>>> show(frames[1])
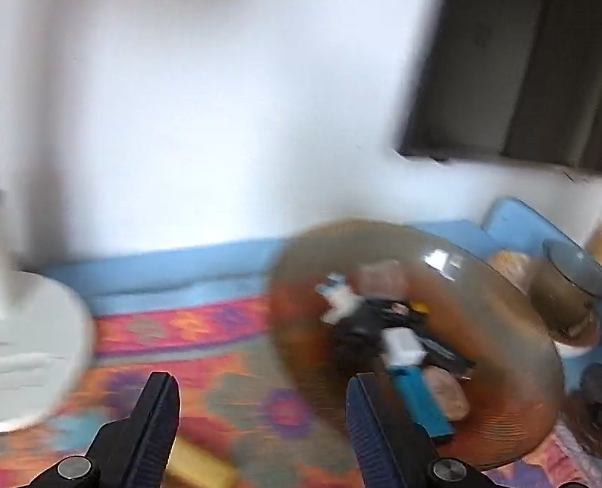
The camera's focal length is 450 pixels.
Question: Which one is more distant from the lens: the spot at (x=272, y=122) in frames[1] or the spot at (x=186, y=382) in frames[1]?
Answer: spot at (x=272, y=122) in frames[1]

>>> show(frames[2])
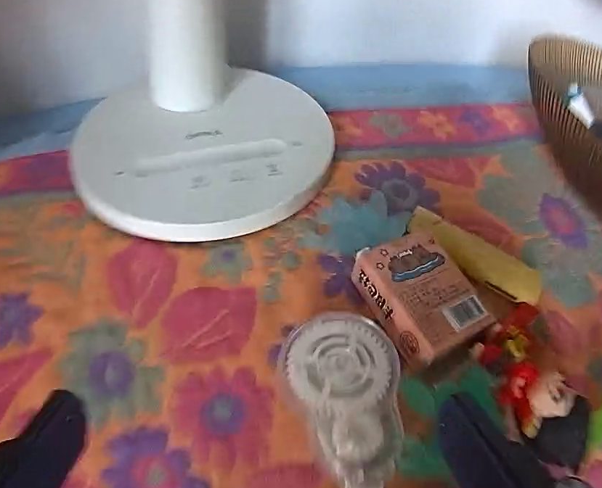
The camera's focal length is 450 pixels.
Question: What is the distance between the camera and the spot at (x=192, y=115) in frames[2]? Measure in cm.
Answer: 26.2

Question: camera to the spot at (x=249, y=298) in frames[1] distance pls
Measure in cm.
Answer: 41.0

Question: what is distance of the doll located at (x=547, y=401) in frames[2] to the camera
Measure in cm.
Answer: 14.6

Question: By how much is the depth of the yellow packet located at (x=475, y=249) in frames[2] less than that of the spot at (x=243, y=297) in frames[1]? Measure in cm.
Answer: 19.3

